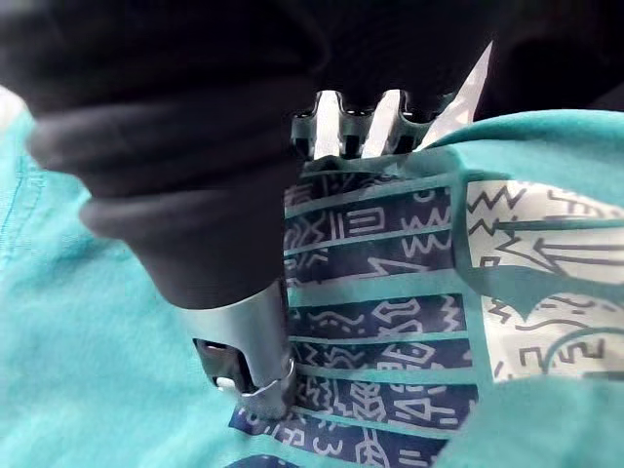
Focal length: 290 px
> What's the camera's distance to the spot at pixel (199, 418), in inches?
4.2 in.
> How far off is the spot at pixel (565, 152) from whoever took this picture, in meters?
0.100 m.
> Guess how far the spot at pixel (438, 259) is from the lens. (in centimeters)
10.5 cm.
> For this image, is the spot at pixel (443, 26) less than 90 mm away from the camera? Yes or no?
Yes.
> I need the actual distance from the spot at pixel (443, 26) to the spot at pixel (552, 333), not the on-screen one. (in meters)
0.100 m.
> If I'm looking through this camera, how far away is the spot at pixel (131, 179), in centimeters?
4.8 cm.
